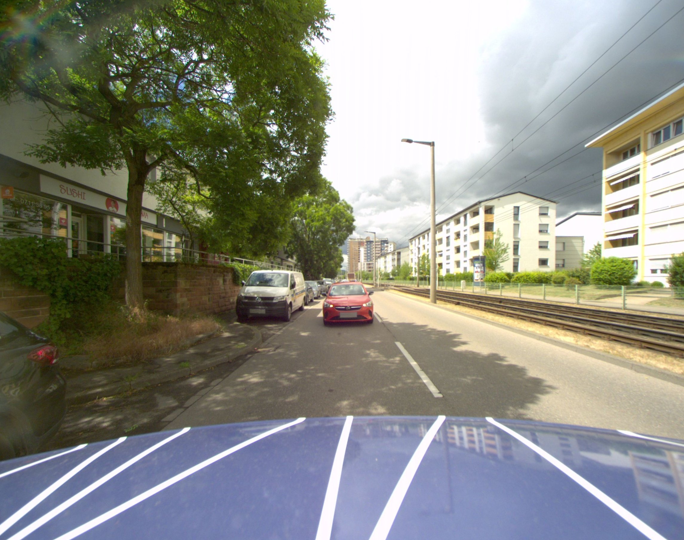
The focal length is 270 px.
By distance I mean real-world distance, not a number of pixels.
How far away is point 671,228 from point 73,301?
34.3 metres

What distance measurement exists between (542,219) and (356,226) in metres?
31.5

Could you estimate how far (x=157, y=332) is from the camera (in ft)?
19.0

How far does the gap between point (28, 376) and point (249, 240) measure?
6039 mm

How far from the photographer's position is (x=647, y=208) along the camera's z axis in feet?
72.9

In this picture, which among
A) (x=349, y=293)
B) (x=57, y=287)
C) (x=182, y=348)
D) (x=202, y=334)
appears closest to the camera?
(x=57, y=287)

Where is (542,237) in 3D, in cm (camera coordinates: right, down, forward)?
(3155, -501, 4206)

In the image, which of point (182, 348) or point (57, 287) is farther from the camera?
point (182, 348)

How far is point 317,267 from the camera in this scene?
36.2 meters

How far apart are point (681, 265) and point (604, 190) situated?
17826 mm

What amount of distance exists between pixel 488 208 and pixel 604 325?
130 feet

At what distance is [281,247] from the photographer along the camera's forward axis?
317 inches

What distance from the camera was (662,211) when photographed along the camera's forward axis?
68.5ft

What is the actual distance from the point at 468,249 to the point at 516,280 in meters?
18.6

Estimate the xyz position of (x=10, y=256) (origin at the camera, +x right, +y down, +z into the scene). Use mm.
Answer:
(-4690, -177, 4009)

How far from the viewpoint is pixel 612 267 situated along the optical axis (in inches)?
798

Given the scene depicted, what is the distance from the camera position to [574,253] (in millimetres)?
43291

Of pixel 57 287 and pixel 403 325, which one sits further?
pixel 403 325

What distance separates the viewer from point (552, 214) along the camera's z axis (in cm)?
4217

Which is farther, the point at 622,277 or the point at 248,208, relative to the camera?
the point at 622,277

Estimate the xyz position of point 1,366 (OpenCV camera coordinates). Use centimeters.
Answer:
(-235, 67, 193)

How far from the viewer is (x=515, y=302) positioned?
17989mm

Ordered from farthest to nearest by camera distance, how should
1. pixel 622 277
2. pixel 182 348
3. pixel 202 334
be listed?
pixel 622 277 > pixel 202 334 > pixel 182 348
